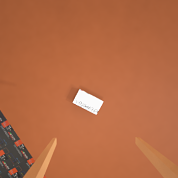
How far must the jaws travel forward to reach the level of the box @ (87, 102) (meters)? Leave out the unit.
0.227
